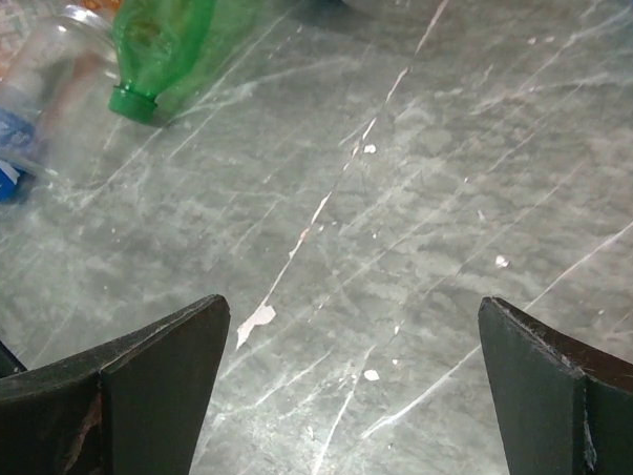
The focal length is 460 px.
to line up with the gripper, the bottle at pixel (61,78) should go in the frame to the right.
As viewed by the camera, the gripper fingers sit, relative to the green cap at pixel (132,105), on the right.
